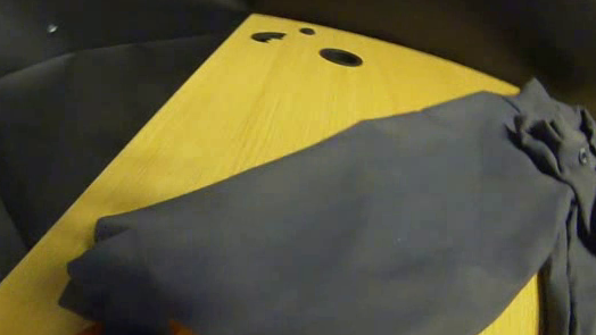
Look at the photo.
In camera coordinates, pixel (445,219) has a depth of 226 mm.
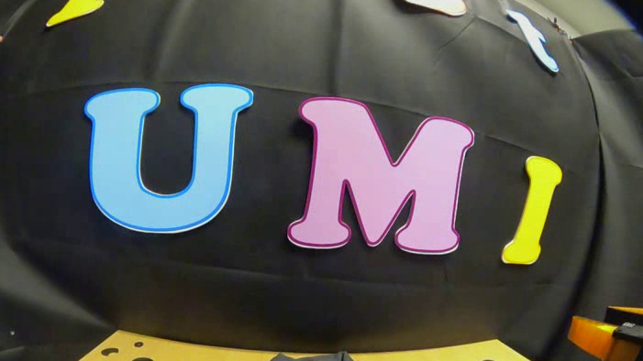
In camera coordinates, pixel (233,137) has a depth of 504 mm.
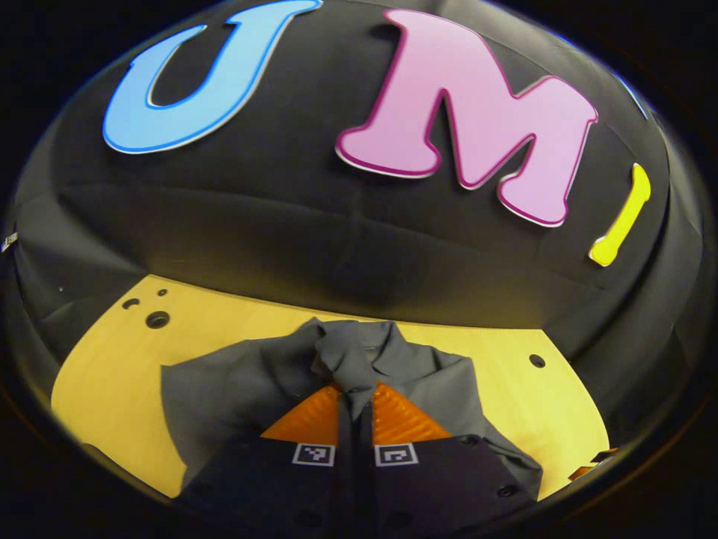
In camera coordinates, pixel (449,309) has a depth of 448 mm.
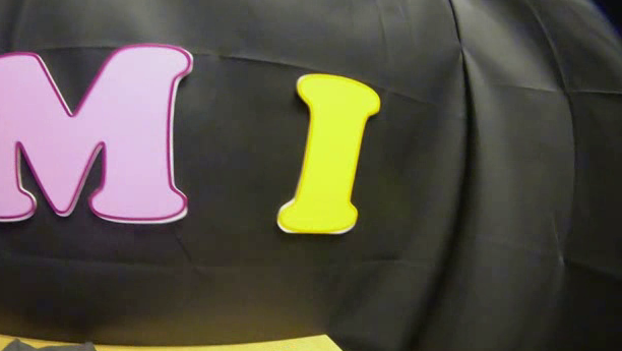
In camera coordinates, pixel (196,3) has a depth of 486 mm.
